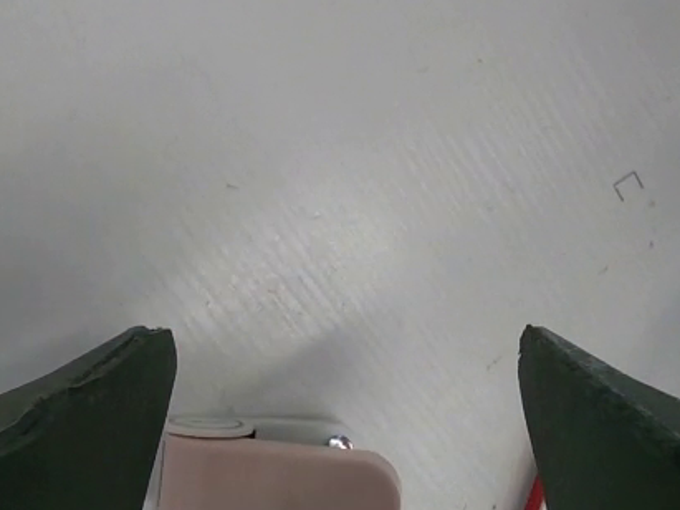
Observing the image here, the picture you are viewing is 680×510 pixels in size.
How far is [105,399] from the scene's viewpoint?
110 millimetres

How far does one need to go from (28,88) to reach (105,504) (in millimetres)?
130

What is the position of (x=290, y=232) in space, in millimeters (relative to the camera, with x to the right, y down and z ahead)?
(-16, -7, 210)

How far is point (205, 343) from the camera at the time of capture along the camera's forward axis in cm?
19.8

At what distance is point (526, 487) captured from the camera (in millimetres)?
230

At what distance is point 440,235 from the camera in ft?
0.747

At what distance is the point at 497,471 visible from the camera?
0.227 meters

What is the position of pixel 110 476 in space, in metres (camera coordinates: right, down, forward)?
(-0.040, 0.039, 0.113)

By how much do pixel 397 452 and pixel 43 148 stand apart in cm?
14.6

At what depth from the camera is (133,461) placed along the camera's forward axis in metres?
0.124

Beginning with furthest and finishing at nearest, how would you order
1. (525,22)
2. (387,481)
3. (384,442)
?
(525,22) > (384,442) > (387,481)

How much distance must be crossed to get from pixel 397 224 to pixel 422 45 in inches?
2.59

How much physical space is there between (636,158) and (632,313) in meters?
0.063

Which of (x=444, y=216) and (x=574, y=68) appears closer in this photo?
(x=444, y=216)

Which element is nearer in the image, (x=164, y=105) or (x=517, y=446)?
(x=164, y=105)

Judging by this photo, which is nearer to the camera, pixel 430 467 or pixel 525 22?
pixel 430 467

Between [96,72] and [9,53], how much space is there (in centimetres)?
2.4

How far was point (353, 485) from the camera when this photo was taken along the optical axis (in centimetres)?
16.8

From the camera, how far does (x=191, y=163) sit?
0.661 ft

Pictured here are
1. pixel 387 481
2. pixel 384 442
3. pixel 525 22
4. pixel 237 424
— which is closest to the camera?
pixel 387 481

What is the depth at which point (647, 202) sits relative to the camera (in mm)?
260

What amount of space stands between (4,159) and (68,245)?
0.099 feet

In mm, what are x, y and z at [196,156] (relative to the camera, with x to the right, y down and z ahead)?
(-45, -31, 202)
